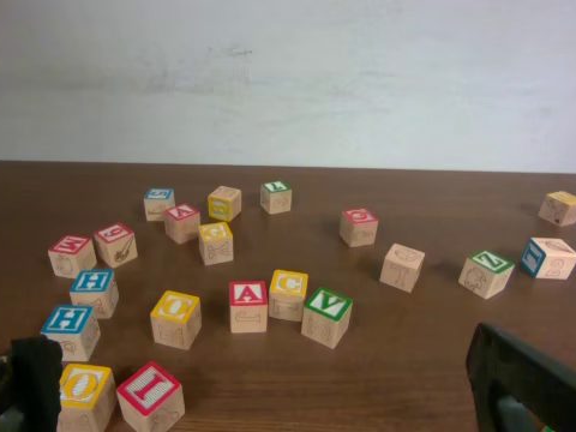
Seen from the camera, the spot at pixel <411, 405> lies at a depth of 27.7 cm.
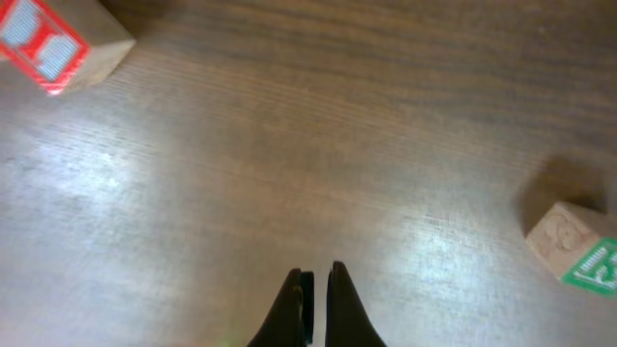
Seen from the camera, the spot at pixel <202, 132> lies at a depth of 16.1 cm.
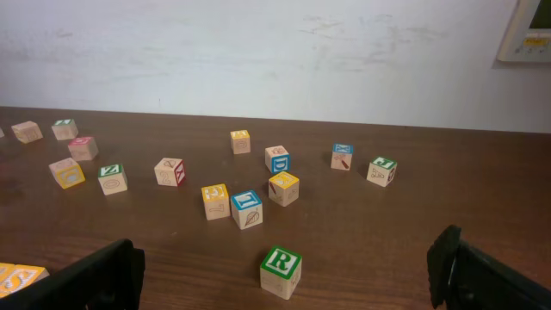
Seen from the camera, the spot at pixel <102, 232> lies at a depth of 33.4 cm.
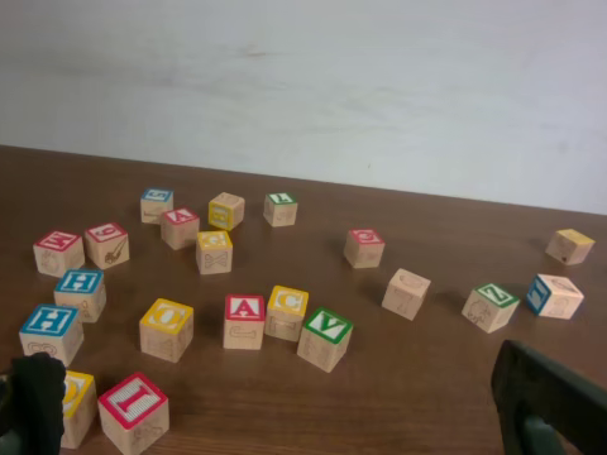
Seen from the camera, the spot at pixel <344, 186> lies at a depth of 62.7 cm.
